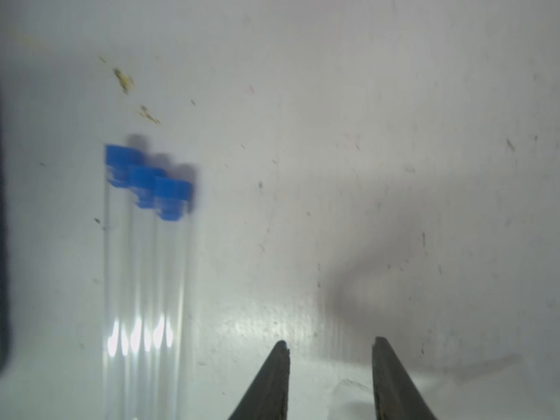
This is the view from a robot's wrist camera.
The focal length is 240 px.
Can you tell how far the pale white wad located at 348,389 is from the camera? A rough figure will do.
approx. 11 cm

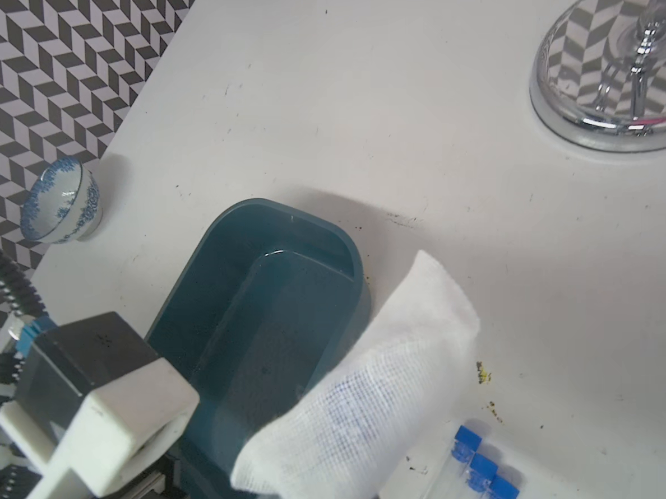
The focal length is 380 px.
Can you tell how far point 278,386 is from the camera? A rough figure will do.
approx. 32 cm

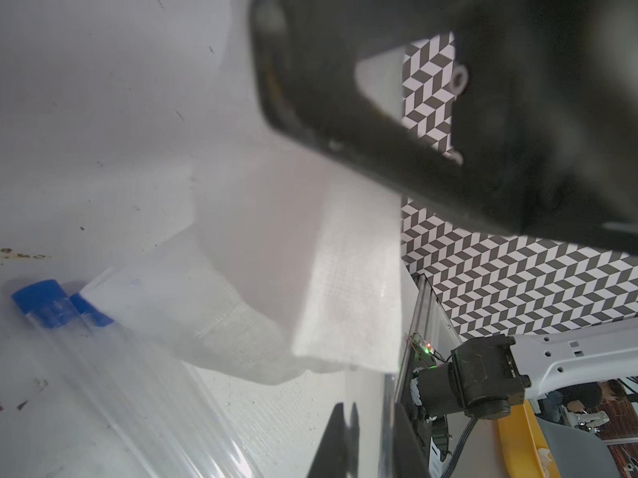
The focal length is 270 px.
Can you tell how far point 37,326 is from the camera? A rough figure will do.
approx. 15 cm

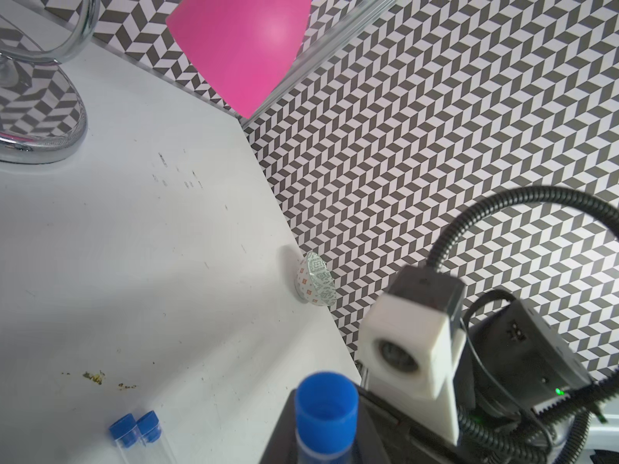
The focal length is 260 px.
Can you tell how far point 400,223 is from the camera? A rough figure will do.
approx. 64 cm

